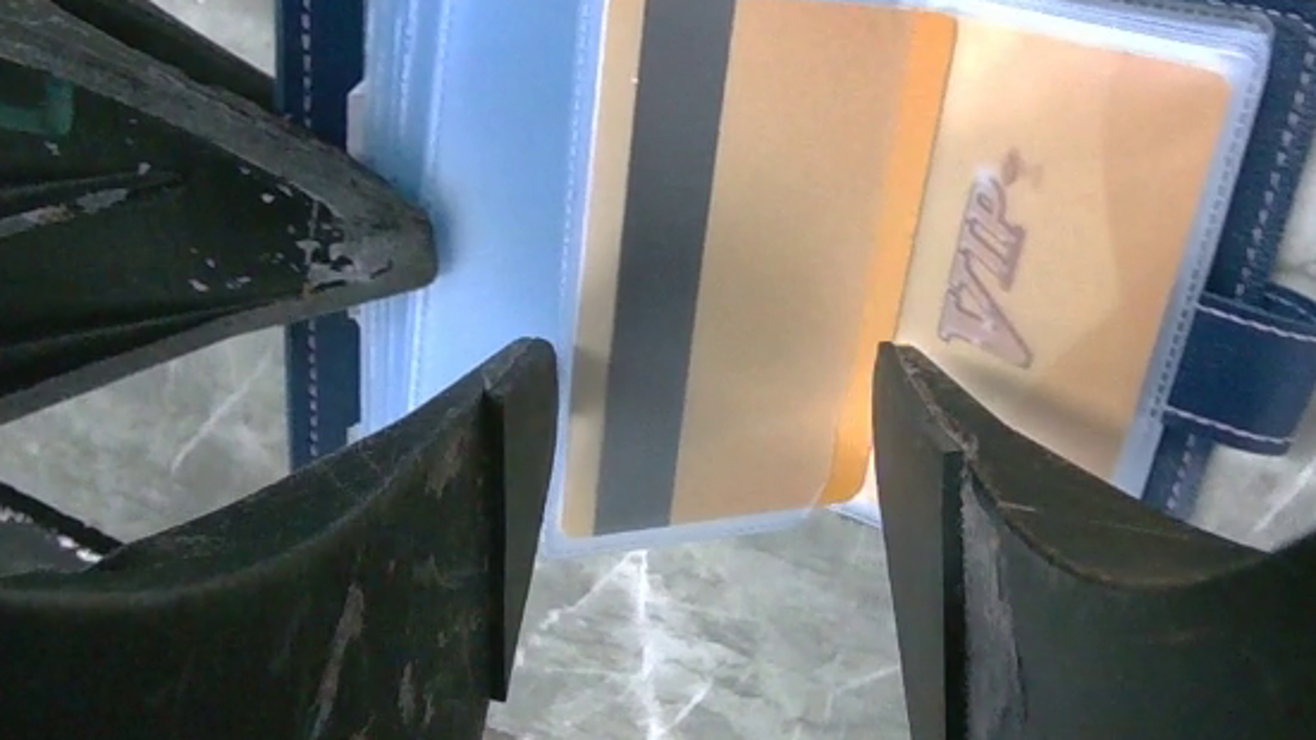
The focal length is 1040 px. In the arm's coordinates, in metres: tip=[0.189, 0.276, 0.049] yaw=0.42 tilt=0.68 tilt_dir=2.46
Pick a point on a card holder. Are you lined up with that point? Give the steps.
Card holder: pixel (1252, 318)
Spot straight below the gripper: (743, 342)
Gap right in the image ≈ 0.072 m
Gap up in the image ≈ 0.007 m
Image right, in the arm's axes = (cos(yaw), sin(yaw)) = (cos(0.42), sin(0.42)) = (0.913, 0.408)
Image up, in the arm's axes = (-sin(yaw), cos(yaw)) = (-0.408, 0.913)
Move = gap right × image right + gap up × image up = 0.072 × (0.913, 0.408) + 0.007 × (-0.408, 0.913) = (0.063, 0.036) m
New position = tip + move = (0.189, 0.276) + (0.063, 0.036) = (0.252, 0.312) m
Length of the move = √(0.063² + 0.036²) = 0.073 m
Lined up (within 0.02 m)? 0.073 ≥ 0.02, so no
